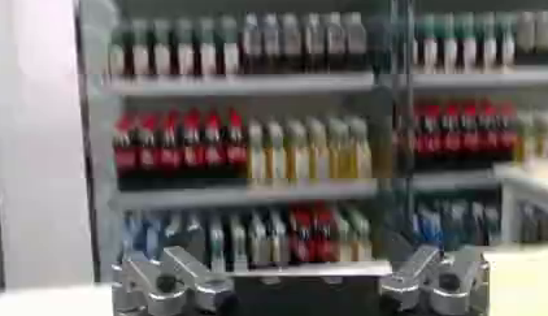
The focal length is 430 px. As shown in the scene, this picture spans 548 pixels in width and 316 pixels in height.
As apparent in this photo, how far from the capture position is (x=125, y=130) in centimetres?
139.0

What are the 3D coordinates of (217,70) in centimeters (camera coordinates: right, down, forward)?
(-18.8, -29.0, 141.1)

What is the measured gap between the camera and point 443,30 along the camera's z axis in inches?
58.17

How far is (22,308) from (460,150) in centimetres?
140.1

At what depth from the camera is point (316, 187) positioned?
144.2cm

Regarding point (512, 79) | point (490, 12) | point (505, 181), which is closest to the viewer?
point (505, 181)

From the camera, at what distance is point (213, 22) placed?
1390 millimetres

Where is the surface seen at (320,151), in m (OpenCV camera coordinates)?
(0.154, -0.024, 1.451)

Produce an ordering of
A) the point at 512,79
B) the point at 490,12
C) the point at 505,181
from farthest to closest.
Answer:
1. the point at 490,12
2. the point at 512,79
3. the point at 505,181

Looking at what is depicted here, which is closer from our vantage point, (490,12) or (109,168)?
(109,168)

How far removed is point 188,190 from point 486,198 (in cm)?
110.8

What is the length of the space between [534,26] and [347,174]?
2.833 feet

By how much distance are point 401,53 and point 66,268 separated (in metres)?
1.76

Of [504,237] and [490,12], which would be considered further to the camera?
[490,12]

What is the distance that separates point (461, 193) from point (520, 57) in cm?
54.5

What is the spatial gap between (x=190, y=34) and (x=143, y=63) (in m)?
0.18

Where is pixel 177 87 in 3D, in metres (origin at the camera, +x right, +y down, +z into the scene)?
(-0.311, -0.226, 1.361)

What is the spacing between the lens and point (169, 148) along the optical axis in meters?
1.39

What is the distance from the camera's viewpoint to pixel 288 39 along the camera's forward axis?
4.643ft

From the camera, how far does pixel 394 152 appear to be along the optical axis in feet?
4.52

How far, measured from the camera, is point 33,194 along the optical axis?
76.88 inches

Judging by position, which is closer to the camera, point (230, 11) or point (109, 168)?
point (109, 168)

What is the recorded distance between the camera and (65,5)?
1.84 m
